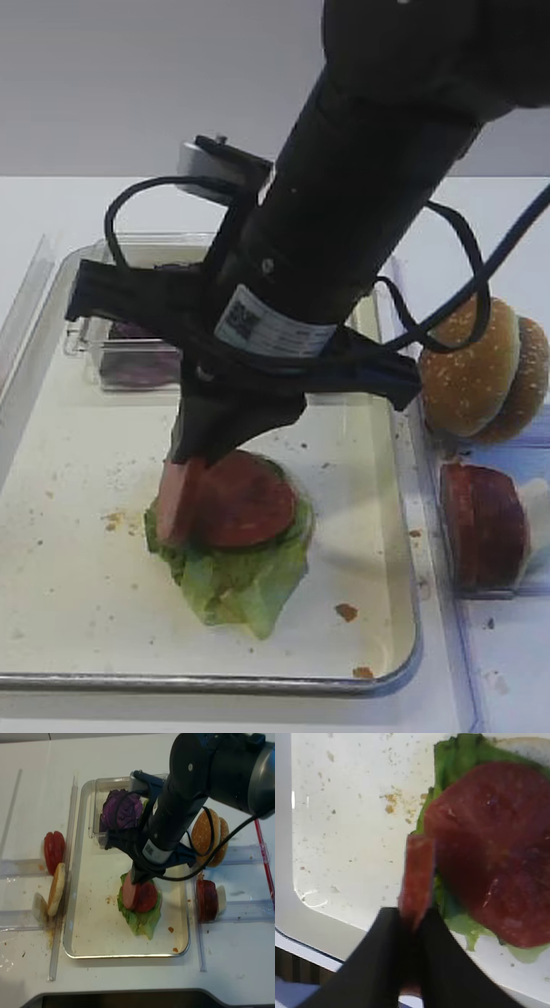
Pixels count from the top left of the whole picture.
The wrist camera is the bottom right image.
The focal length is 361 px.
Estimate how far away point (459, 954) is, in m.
0.09
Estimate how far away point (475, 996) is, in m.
0.07
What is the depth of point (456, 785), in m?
0.16
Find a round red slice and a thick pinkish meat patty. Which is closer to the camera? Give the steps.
Round red slice: at (512, 852), depth ≈ 15.6 cm
Thick pinkish meat patty: at (417, 873), depth ≈ 10.5 cm
Comparison: 10.5 < 15.6
Closer: thick pinkish meat patty
